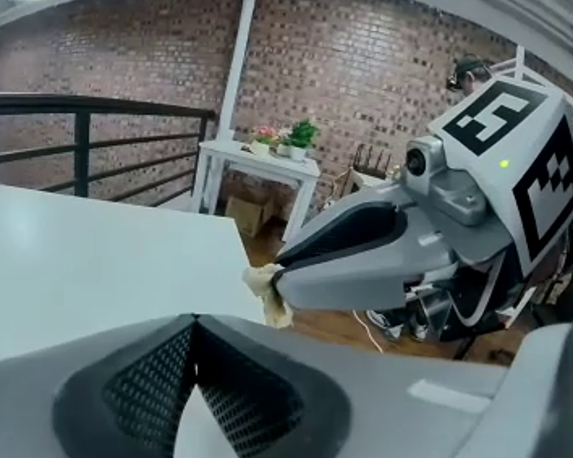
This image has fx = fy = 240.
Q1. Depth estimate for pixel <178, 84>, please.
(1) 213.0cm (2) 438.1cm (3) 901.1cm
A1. 1

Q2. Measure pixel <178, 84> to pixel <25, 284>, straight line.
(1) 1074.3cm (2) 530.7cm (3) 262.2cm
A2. 3

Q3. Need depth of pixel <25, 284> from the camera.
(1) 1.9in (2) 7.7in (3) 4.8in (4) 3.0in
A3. 2

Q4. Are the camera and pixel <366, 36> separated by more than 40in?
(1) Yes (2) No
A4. 1

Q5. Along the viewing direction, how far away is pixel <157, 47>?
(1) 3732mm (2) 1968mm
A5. 2

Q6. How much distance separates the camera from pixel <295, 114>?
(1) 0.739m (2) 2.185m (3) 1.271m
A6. 2

